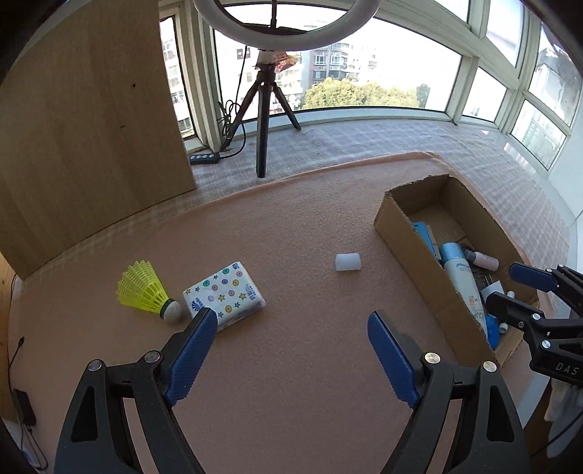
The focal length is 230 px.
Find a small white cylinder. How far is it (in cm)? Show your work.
Position in the image: (348, 261)
Edge pixels: (334, 263), (361, 261)
Apparent span = √((361 − 334)² + (263 − 261)²) = 27 px
Physical span ≈ 3.2 cm
Depth = focal length × physical span / apparent span = 230 × 3.2 / 27 = 27.3 cm
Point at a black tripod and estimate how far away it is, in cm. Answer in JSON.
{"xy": [261, 120], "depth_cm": 32.1}
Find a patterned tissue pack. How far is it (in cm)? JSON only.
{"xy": [224, 294], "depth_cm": 21.7}
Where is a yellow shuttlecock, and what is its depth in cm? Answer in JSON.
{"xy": [146, 292], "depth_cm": 20.6}
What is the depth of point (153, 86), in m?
0.208
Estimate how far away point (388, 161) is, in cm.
40.0
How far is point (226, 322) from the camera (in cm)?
21.2
